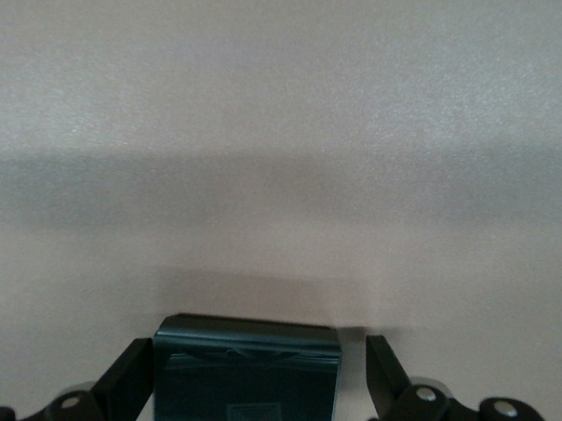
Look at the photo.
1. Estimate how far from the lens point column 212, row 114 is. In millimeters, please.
~135 millimeters
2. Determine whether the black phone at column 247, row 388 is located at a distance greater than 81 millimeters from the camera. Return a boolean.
true
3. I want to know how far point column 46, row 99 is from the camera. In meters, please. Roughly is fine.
~0.14 meters
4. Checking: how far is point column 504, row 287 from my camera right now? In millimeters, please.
~143 millimeters
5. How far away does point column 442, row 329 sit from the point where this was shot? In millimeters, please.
~147 millimeters
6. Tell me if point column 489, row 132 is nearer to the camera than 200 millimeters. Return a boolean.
true
